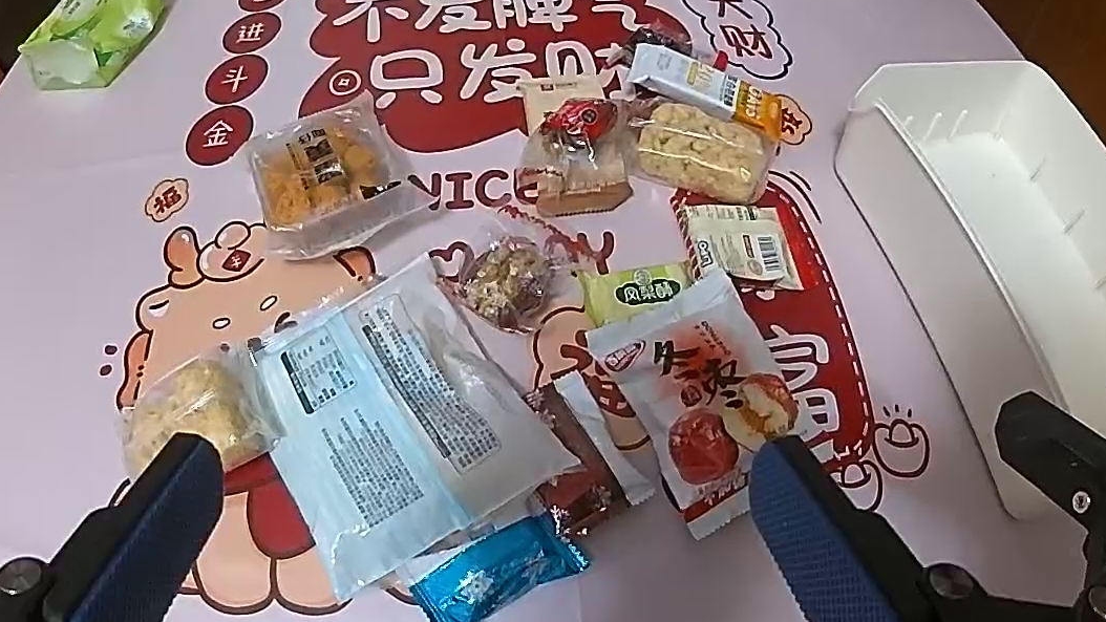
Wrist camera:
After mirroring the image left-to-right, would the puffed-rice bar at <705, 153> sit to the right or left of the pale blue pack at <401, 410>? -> left
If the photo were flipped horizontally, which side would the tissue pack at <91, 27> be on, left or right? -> right
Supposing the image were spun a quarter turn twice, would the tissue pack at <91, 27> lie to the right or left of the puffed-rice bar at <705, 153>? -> right
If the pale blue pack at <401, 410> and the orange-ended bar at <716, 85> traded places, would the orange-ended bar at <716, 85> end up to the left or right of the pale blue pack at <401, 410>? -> left
